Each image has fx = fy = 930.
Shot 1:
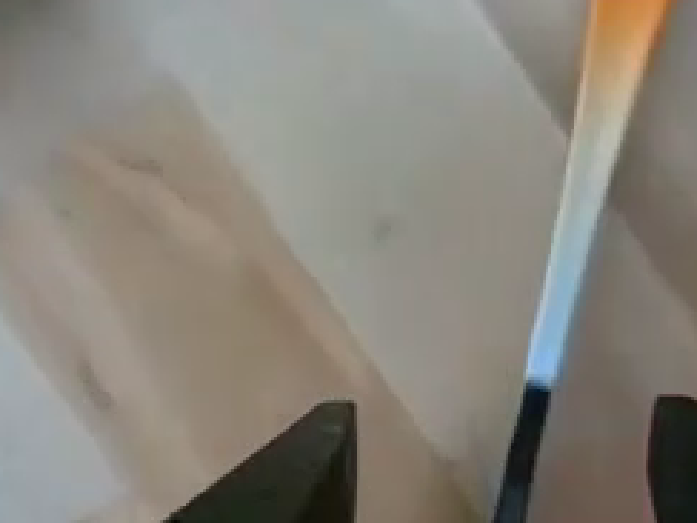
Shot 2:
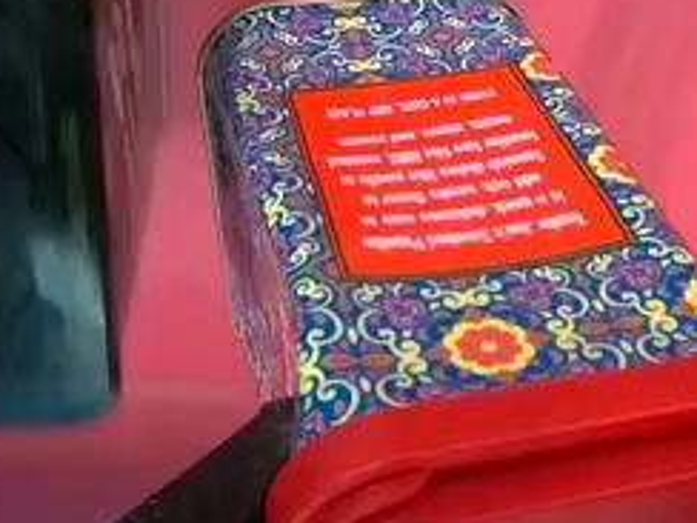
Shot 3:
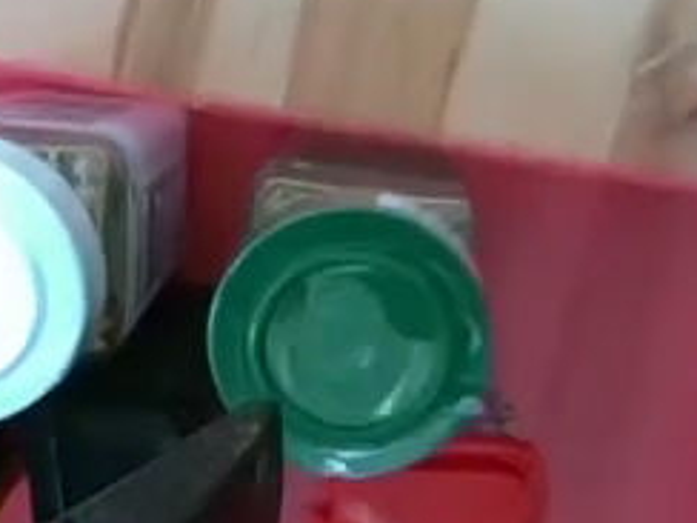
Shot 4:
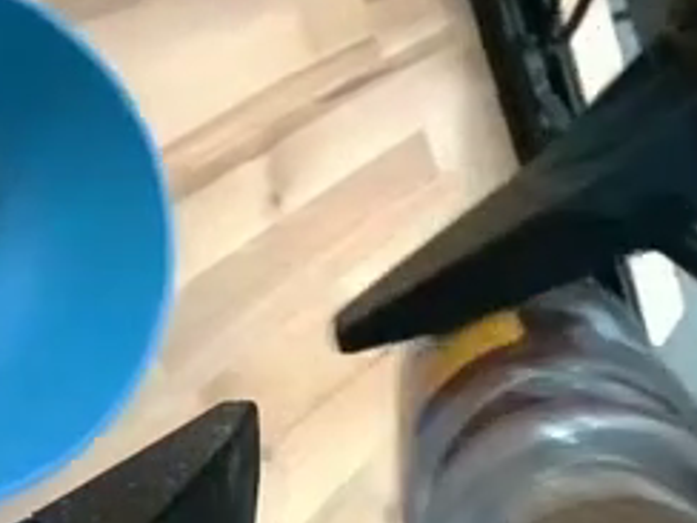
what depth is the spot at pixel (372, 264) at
49.3 centimetres
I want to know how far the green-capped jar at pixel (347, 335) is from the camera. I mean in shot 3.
14.3 centimetres
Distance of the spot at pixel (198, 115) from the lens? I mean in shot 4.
41.3 centimetres
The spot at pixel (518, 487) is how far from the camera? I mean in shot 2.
7.3 centimetres
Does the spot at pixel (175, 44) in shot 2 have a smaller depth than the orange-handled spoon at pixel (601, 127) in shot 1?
No
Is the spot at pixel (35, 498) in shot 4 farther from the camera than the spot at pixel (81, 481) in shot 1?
Yes
